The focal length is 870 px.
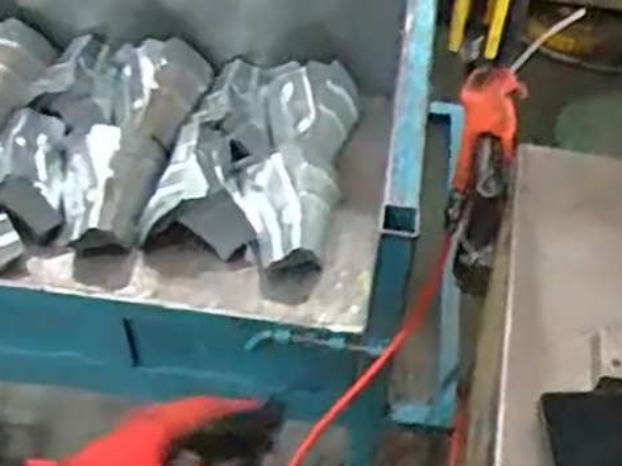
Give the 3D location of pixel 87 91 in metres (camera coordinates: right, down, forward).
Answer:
(-0.367, -0.233, 1.441)

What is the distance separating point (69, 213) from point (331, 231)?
1.274 ft

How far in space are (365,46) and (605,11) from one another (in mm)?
1422

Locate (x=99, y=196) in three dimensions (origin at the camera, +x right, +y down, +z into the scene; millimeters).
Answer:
(-307, -53, 1272)

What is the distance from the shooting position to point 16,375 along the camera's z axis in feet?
3.89

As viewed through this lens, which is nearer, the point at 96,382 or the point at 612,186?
the point at 612,186

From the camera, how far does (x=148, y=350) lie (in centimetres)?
107.8

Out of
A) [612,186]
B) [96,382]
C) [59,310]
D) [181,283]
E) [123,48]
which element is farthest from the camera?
[123,48]

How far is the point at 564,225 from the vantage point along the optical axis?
30.47 inches

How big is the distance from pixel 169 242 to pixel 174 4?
1.269 feet

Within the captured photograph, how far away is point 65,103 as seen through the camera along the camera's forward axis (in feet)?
4.70

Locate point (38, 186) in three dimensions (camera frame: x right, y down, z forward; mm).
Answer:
(-400, -69, 1290)

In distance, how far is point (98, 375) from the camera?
1153mm

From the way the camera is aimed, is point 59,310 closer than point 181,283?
Yes

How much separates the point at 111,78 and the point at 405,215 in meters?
0.74

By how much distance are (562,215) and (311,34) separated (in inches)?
28.97

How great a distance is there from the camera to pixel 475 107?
35.43 inches

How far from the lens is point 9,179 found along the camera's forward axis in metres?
1.27

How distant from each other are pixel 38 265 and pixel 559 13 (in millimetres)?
1896

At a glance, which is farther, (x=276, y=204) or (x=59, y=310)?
(x=276, y=204)

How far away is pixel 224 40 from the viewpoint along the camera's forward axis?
4.734 feet

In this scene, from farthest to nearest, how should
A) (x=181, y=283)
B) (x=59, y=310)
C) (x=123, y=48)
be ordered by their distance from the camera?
(x=123, y=48), (x=181, y=283), (x=59, y=310)

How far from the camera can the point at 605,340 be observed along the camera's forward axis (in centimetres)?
68.8
